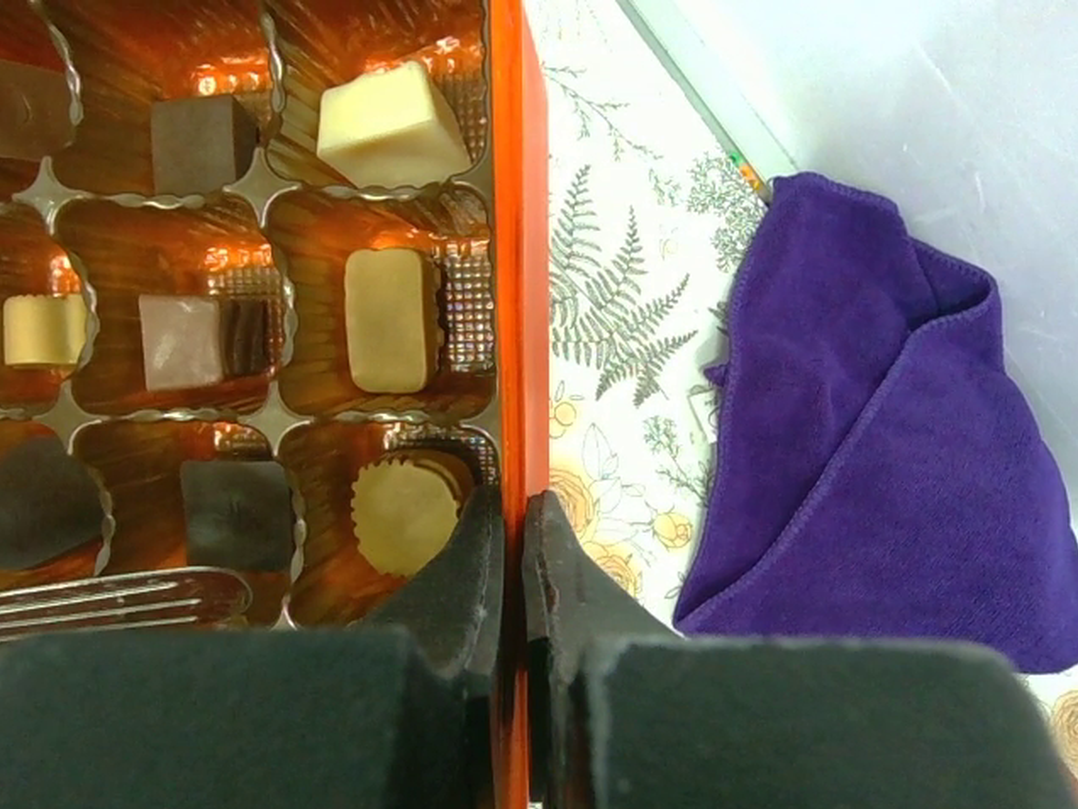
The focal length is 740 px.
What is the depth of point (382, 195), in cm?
15.5
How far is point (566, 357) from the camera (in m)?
0.34
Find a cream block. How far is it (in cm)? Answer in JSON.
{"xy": [387, 143], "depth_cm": 14.7}
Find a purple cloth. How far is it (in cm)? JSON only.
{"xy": [887, 521], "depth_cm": 30.3}
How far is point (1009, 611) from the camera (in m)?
0.28
